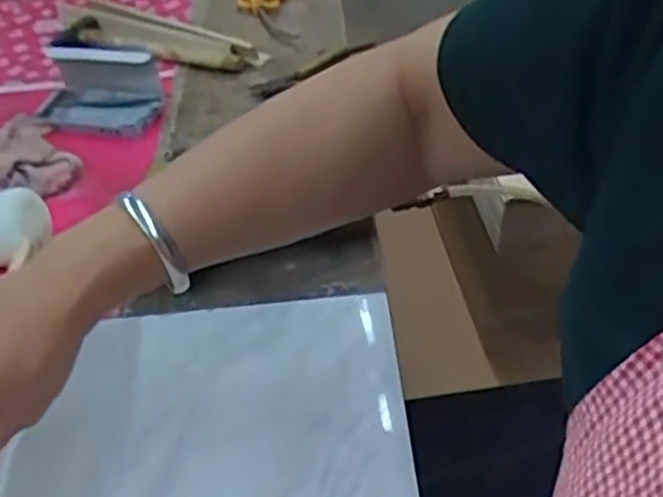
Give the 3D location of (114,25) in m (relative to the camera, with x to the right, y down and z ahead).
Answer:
(-0.273, -0.279, 0.963)

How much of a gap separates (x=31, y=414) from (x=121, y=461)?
0.083m

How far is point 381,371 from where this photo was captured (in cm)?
51.9

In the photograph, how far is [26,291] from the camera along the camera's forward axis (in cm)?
39.0

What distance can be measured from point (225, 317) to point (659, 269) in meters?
0.379

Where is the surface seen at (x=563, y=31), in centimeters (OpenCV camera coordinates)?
(8.6, -8.0, 28.3)

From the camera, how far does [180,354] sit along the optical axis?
1.770ft

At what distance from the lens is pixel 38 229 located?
2.069ft

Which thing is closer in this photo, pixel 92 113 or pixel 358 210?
pixel 358 210

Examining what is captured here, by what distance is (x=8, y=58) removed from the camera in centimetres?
94.0

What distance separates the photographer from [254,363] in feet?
1.763

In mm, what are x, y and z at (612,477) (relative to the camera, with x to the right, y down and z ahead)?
(84, 69, 223)

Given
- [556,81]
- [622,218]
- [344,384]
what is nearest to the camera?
[622,218]

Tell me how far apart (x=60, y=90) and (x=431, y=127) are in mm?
620

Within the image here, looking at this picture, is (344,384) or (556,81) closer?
(556,81)

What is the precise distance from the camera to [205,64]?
877 mm

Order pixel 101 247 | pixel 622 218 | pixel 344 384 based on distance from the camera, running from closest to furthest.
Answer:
pixel 622 218 < pixel 101 247 < pixel 344 384

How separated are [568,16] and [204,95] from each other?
60.6cm

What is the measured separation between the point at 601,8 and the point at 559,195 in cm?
8.1

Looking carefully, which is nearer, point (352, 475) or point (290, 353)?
point (352, 475)

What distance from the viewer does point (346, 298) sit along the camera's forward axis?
575 millimetres

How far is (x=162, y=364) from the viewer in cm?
52.9

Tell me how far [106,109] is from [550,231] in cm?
49.2
